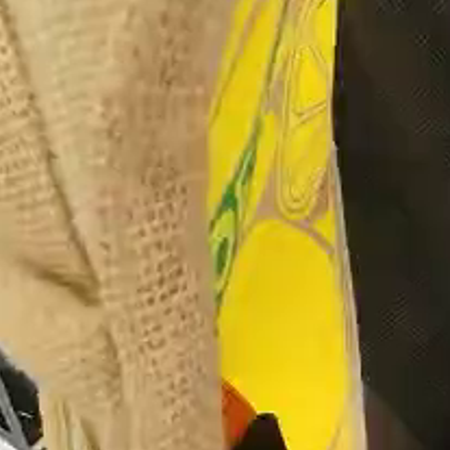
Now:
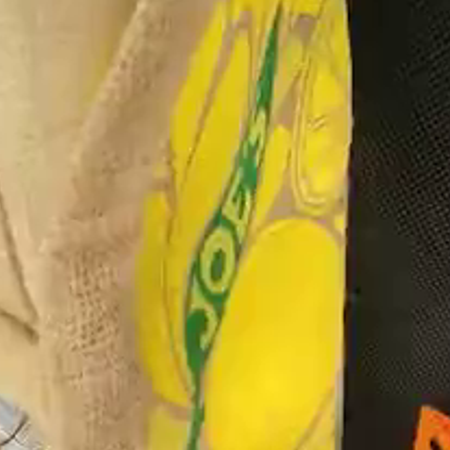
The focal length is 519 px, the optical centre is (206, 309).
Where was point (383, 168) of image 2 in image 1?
[427, 140]
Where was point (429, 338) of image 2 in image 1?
out of view
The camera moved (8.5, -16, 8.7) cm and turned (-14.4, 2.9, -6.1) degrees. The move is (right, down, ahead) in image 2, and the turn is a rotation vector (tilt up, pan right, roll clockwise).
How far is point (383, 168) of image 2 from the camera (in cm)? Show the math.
Same point in image 1: (427, 140)
Lens distortion: small
Without the rotation = (427, 140) rotated by (14.4, -2.9, 6.1) degrees = (446, 13)
Shift in y = 13 - 168 = -155 px
Pixels from centre = 13 - 309 = -296 px
Depth = (focal length * move down - pixels from centre * move ahead) / shift = (519 * (-16) - (-296) * 8.7) / (-155) = (-8304 - (-2575.2)) / (-155) = -5728.8 / (-155) = 37.0 cm
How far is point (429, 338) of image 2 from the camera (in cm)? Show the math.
Same point in image 1: out of view, so can't triangulate
Depth ≈ 42.6 cm
